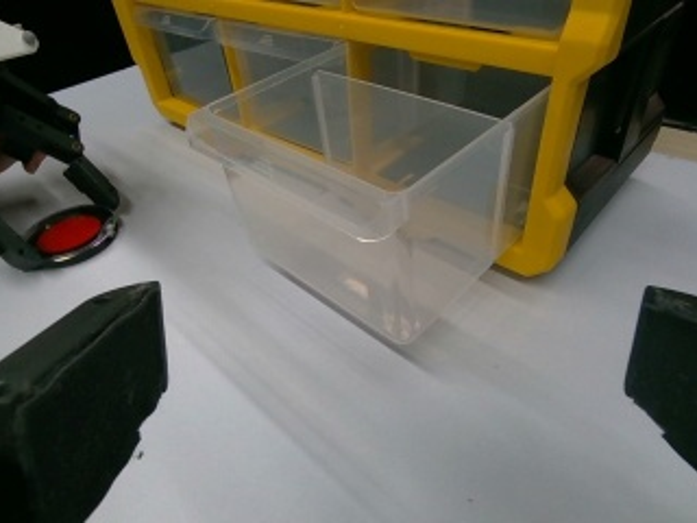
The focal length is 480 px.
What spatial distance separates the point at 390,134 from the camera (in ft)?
0.761

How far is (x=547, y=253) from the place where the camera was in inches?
9.15

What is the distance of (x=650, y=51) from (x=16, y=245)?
1.190 ft

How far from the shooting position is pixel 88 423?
6.6cm

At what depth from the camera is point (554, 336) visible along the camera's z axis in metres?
0.226

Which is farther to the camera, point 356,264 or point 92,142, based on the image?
point 92,142

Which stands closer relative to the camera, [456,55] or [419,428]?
[419,428]

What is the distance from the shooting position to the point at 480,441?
0.188 metres

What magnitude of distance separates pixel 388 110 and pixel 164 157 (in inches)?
9.73

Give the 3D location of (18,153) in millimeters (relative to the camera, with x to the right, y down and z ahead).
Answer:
(-228, -75, 324)

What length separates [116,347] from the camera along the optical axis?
0.072 m

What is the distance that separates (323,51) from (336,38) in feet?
0.037

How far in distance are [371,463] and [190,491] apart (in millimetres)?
71

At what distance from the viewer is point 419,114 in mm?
212

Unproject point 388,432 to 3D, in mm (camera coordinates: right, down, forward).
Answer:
(17, 70, 195)

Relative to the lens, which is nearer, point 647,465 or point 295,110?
point 647,465

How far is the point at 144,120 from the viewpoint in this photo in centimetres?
46.2

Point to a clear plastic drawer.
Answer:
[367, 201]
